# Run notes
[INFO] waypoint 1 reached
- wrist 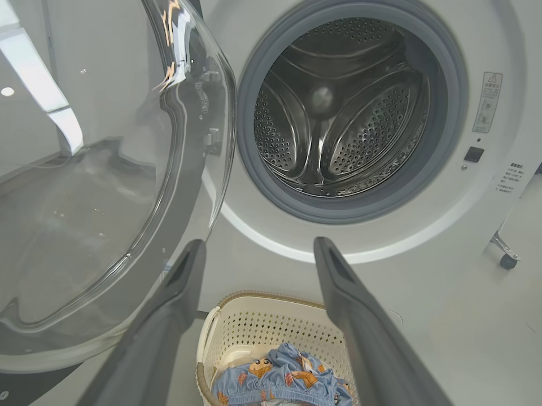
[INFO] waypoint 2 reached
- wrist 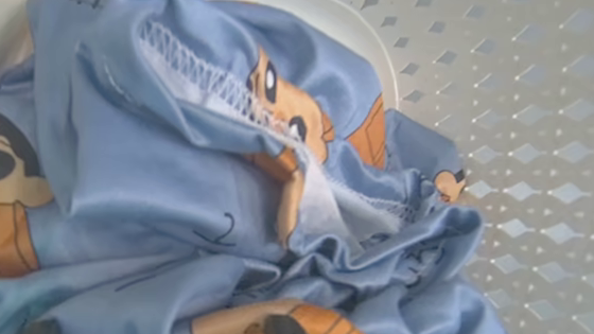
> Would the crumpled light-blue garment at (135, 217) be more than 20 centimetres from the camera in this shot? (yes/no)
no
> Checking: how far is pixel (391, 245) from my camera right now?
From the viewpoint of this photo, pixel (391, 245) is 12.1 centimetres away.
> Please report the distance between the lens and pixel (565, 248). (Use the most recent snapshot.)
From the look of it, pixel (565, 248) is 16.4 centimetres from the camera.
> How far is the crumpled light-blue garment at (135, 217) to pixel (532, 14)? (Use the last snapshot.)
A string stretched from the crumpled light-blue garment at (135, 217) to pixel (532, 14) would measure 12.7 centimetres.
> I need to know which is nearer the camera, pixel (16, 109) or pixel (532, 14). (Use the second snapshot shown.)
Comparing how far pixel (16, 109) and pixel (532, 14) are from the camera, the nearer is pixel (16, 109).
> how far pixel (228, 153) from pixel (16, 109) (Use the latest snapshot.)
Pixel (228, 153) and pixel (16, 109) are 4.6 centimetres apart.
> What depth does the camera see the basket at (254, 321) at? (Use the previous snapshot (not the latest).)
Measured from the camera, the basket at (254, 321) is 49.2 centimetres away.
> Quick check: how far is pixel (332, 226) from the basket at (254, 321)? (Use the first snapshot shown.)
The distance of pixel (332, 226) from the basket at (254, 321) is about 22.0 centimetres.
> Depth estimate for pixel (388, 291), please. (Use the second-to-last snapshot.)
The camera depth at pixel (388, 291) is 46.2 centimetres.
